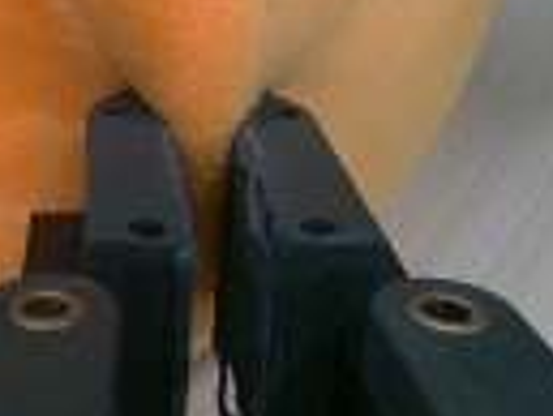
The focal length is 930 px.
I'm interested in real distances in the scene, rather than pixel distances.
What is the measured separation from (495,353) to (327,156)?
0.094ft

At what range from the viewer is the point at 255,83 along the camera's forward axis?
97 mm

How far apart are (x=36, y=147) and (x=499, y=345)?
0.175 feet

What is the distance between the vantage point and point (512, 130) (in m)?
0.21

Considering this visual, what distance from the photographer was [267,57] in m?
0.10

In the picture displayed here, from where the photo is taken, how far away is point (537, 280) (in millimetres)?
194

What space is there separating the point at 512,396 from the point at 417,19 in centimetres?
6.9

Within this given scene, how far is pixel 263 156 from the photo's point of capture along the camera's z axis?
0.294 ft

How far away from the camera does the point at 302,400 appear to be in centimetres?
8.0

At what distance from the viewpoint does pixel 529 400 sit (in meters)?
0.06

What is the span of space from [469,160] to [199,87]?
125 millimetres

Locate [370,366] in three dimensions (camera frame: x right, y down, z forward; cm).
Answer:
(0.7, 1.2, 7.3)

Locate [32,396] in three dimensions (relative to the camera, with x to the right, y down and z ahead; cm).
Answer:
(-1.6, 1.2, 5.9)

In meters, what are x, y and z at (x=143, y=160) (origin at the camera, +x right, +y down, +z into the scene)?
(-0.013, -0.004, 0.086)

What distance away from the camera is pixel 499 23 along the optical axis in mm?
232

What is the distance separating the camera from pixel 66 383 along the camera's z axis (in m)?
0.06
